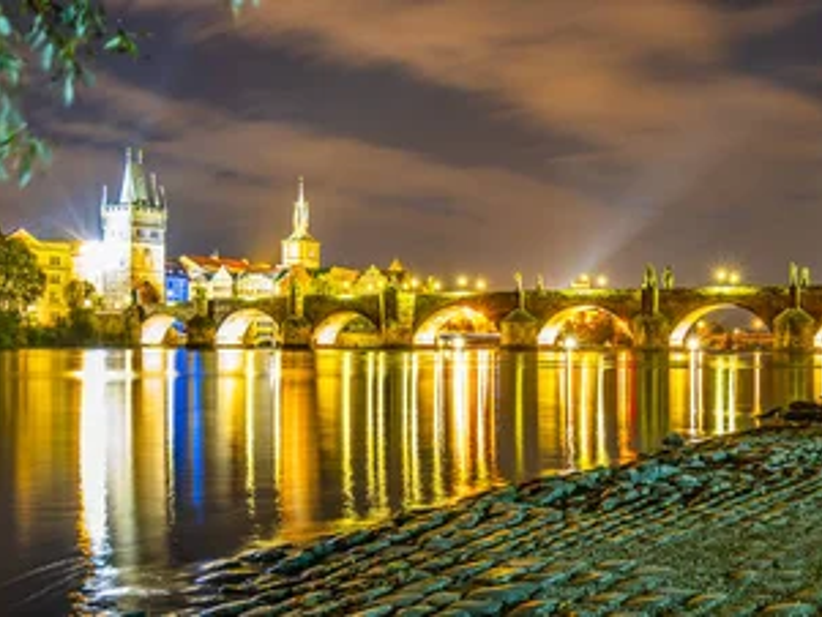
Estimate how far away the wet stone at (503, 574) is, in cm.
836.7
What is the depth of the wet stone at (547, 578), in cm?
801.6
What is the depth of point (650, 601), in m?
7.016
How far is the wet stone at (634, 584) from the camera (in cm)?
754.7
